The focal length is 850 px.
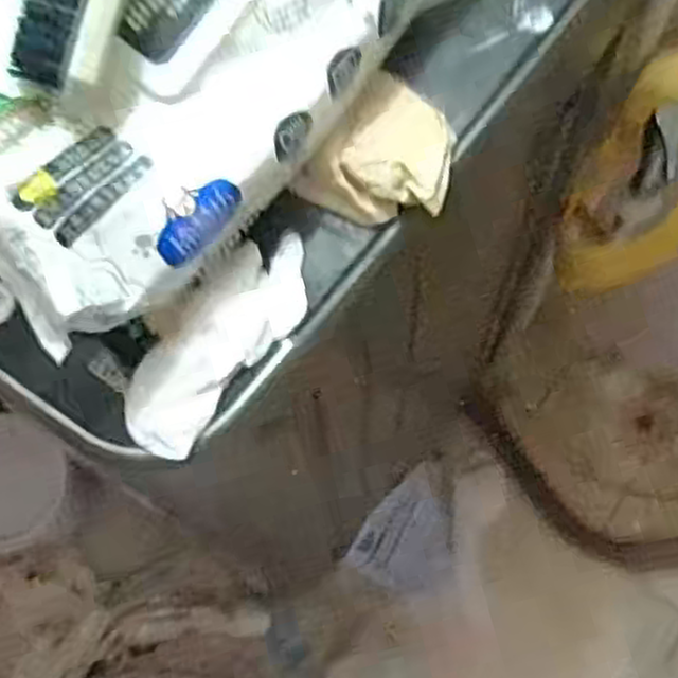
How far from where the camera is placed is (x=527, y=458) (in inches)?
46.41

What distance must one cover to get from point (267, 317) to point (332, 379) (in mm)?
791

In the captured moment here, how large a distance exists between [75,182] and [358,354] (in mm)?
862

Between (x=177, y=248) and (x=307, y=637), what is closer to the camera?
(x=177, y=248)

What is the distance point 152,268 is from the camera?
0.338 meters

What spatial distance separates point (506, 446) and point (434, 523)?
154mm

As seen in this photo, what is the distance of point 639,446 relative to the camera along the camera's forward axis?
1199 mm

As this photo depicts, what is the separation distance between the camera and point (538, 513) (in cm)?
116.8

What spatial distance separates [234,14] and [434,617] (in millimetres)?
922

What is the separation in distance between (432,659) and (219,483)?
1.161 feet

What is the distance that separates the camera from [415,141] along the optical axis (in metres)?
0.384

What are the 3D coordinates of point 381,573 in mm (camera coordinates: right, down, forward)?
(54, 296, 1087)

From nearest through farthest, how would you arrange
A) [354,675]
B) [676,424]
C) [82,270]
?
[82,270], [354,675], [676,424]

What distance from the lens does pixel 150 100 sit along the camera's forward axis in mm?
345

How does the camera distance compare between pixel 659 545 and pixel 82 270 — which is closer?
pixel 82 270

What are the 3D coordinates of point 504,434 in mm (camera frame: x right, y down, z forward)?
(228, 131, 1178)

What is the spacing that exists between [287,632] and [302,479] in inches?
7.66

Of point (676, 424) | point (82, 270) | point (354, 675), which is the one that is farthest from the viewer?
point (676, 424)

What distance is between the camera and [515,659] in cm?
112.3

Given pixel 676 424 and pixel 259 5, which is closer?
pixel 259 5

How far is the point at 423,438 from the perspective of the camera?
117.2 centimetres

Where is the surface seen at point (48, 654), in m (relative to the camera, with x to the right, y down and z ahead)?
(-0.377, 0.408, 1.114)

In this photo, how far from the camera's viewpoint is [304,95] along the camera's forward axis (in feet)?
1.151
